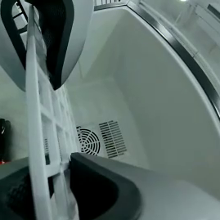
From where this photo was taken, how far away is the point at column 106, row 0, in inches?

143 in

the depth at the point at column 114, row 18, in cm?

20 cm

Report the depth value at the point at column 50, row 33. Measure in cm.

9 cm

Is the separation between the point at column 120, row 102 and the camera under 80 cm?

yes

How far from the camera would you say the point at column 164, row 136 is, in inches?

9 in

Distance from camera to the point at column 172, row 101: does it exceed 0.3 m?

no

